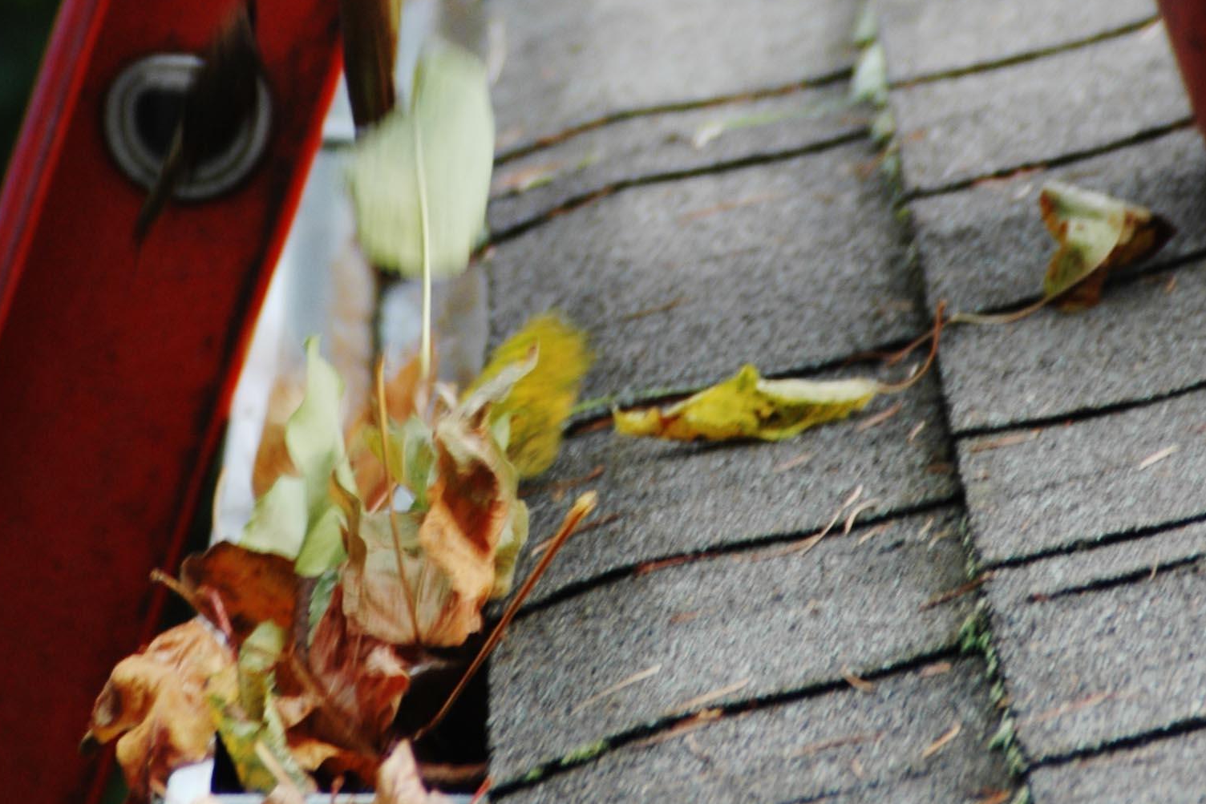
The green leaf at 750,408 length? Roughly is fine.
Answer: 9 cm
